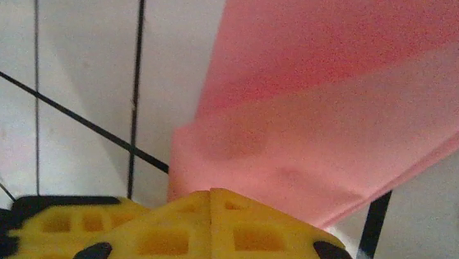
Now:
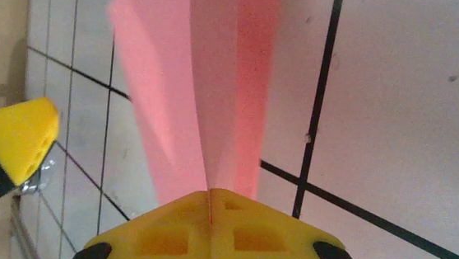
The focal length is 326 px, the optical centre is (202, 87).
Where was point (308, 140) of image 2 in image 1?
[133, 107]
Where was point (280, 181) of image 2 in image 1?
[117, 148]
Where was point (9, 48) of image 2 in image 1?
out of view
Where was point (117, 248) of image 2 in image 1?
on the gripper
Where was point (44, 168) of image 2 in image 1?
out of view
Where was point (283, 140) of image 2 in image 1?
[116, 108]
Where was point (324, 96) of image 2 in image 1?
[141, 62]
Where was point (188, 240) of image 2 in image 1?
on the gripper
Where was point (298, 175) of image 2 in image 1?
[128, 141]
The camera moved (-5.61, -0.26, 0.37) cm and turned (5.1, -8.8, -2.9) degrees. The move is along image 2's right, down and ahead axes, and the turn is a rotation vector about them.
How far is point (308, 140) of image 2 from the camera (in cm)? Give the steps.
Same point in image 1: (133, 107)
Lens distortion: small
Corrected for the turn = (133, 107) rotated by (-5.1, 8.8, 2.9) degrees = (182, 133)
Shift in x = 182 - 308 = -126 px
Pixels from centre = 182 - 202 = -20 px
Depth = (focal length * move right - pixels from centre * move ahead) / shift = (326 * (-5.61) - (-20) * 0.37) / (-126) = (-1828.86 - (-7.4)) / (-126) = -1821.46 / (-126) = 14.5 cm
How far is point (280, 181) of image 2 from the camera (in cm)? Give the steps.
Same point in image 1: (117, 148)
Lens distortion: small
Corrected for the turn = (117, 148) rotated by (-5.1, 8.8, 2.9) degrees = (164, 173)
Shift in x = 164 - 280 = -116 px
Pixels from centre = 164 - 202 = -38 px
Depth = (focal length * move right - pixels from centre * move ahead) / shift = (326 * (-5.61) - (-38) * 0.37) / (-116) = (-1828.86 - (-14.06)) / (-116) = -1814.8 / (-116) = 15.6 cm
